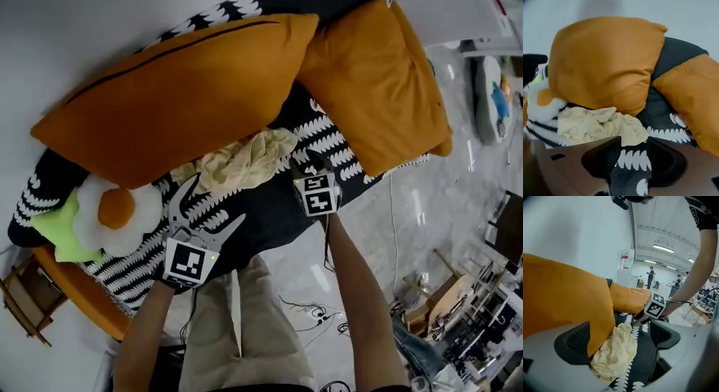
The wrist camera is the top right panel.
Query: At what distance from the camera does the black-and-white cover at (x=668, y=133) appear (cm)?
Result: Around 14.9 centimeters.
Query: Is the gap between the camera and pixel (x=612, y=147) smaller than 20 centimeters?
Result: Yep.
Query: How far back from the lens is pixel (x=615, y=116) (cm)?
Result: Around 19.8 centimeters.
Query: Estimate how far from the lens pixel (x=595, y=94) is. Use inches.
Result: Around 8.4 inches.
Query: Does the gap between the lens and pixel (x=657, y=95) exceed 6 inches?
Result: Yep.
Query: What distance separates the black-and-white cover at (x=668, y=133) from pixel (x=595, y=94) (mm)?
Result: Around 255 millimeters.
